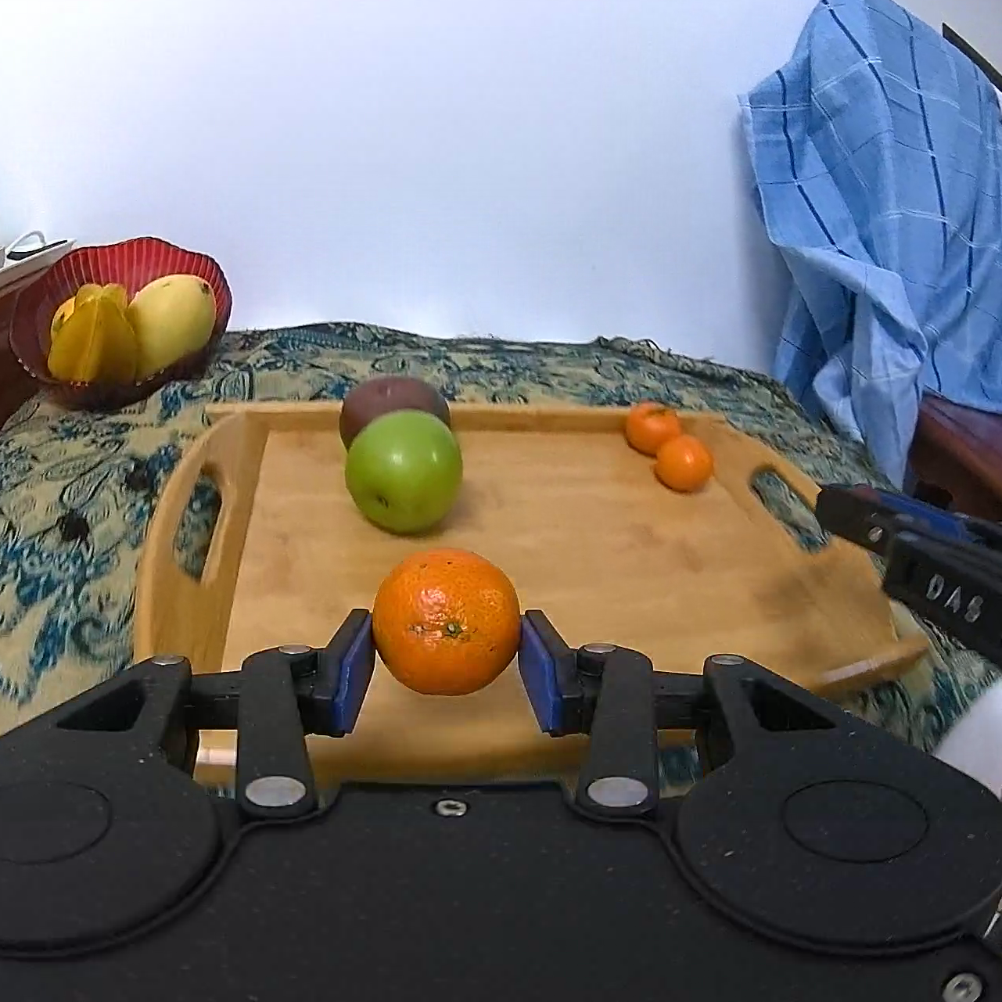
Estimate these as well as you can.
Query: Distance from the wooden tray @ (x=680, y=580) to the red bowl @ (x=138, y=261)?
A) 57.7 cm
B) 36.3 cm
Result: A
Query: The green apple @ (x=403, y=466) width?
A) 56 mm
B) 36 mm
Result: A
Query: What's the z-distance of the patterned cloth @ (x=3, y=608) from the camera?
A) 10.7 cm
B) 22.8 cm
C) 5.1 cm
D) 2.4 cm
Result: B
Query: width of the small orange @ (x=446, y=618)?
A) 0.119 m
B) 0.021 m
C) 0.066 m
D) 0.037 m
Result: D
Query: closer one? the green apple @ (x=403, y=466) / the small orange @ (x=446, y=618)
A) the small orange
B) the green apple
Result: A
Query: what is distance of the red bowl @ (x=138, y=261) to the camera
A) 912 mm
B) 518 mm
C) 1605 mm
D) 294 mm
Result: B
